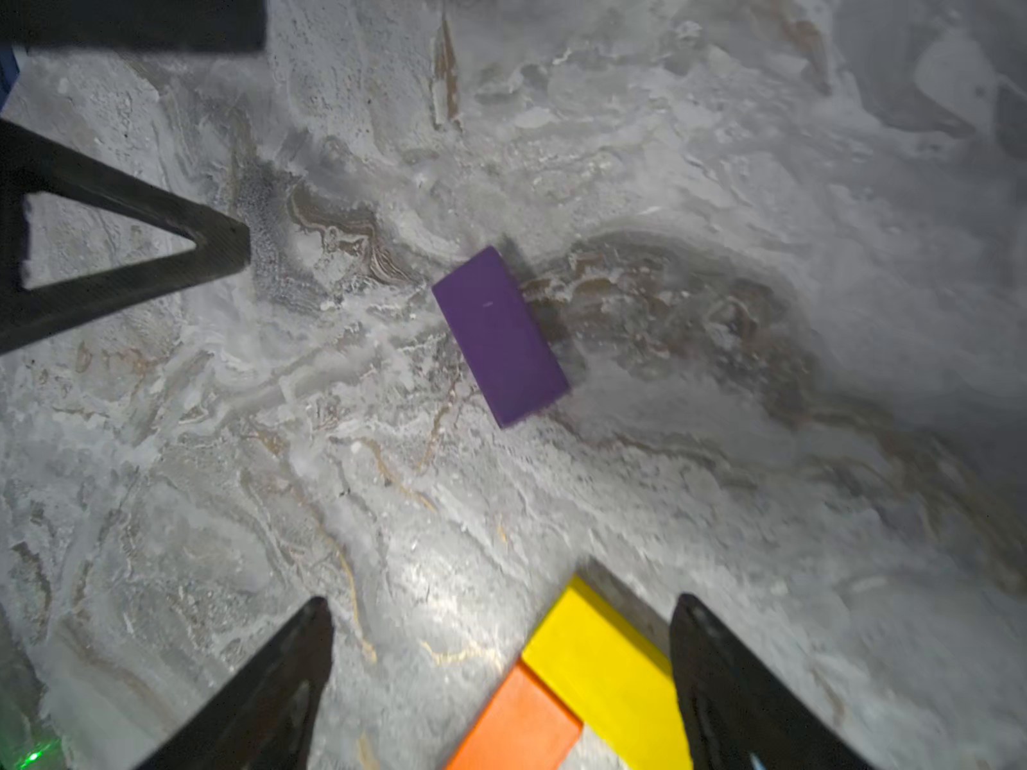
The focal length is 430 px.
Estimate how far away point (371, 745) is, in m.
0.175
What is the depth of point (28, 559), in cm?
23.2
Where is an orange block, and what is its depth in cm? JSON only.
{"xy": [526, 731], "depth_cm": 15.0}
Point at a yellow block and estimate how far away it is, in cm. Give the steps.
Position in the image: (590, 656)
Opposite edges: (584, 722), (656, 647)
Size in pixels = sqrt((656 - 584)^2 + (722 - 647)^2) = 104 px
Real size ≈ 3.3 cm
Depth = focal length * real size / size in pixels = 430 * 3.3 / 104 = 13.6 cm
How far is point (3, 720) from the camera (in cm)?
23.5
